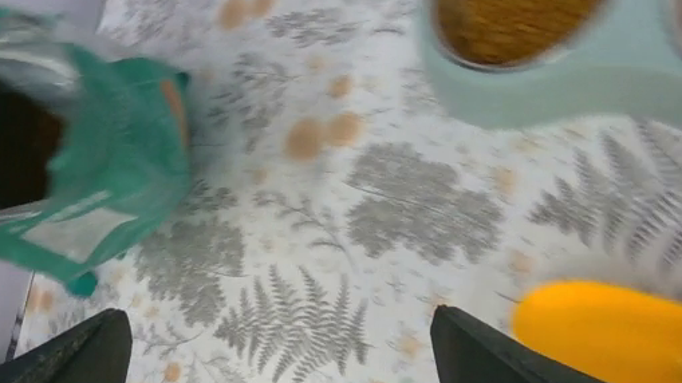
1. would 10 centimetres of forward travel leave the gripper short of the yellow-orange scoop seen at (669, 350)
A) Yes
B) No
B) No
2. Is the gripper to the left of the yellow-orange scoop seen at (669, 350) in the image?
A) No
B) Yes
B) Yes
